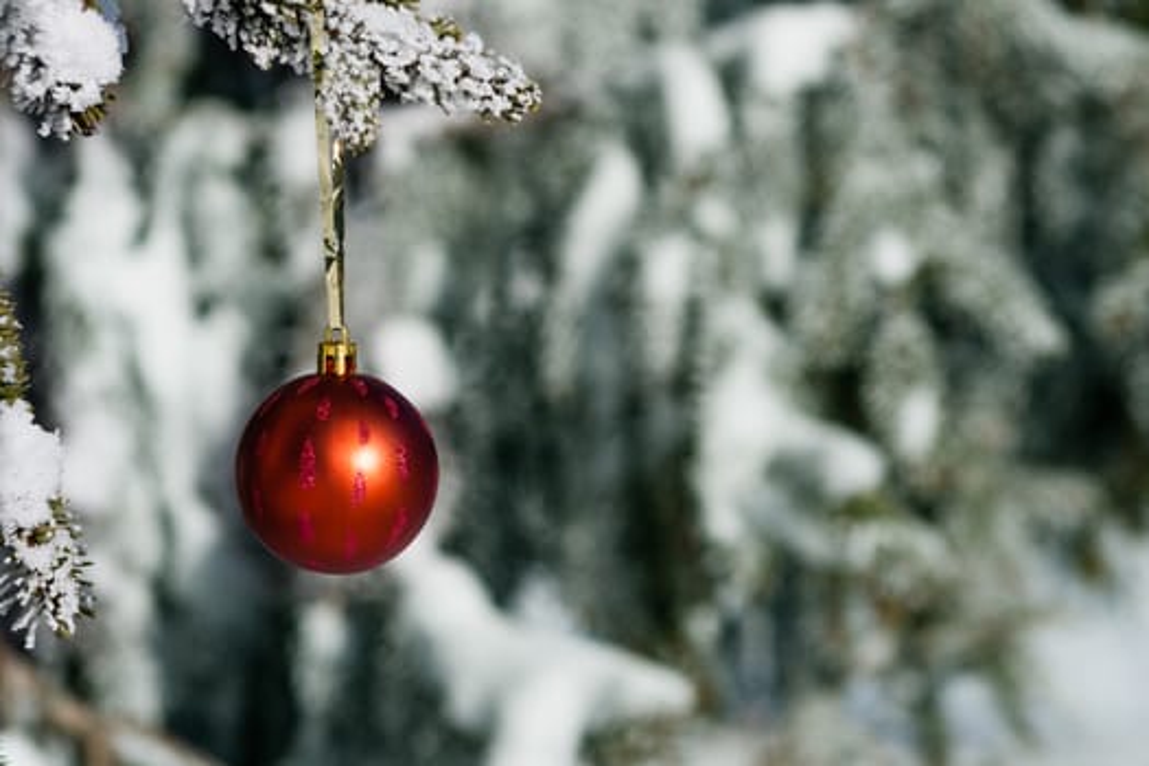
What's the camera's distance to the red christmas ornament at 335,471? [cm] Reply in plain English.
Somewhere near 60.4 cm.

Straight-line distance, the spot at 401,419 to the red christmas ornament at 335,471? [cm] Reply in plain English.
2.5 cm or so.

Give the depth of the spot at 401,419 relative to the camera. [cm] Reply in plain English.
Approximately 61.1 cm.

